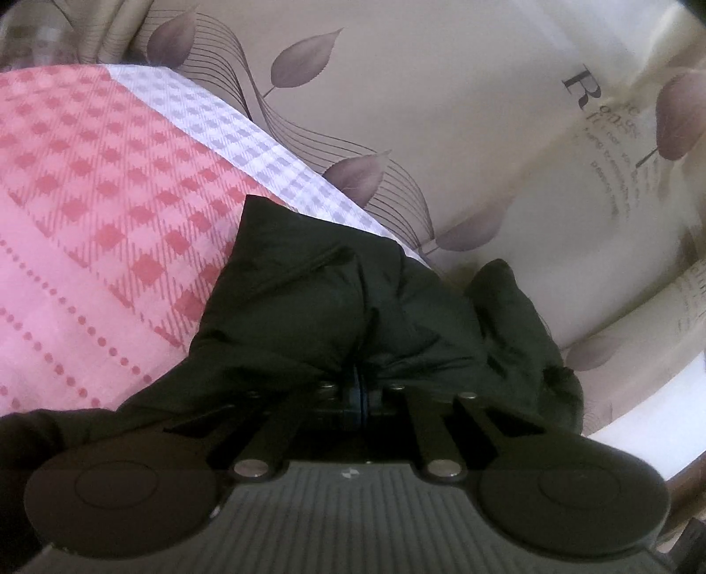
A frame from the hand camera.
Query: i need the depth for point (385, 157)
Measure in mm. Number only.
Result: 306
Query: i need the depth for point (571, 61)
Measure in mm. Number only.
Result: 208
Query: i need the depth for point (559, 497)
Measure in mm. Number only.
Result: 44
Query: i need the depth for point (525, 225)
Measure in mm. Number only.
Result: 287
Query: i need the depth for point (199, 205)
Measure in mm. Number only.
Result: 164
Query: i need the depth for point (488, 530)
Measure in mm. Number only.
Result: 41
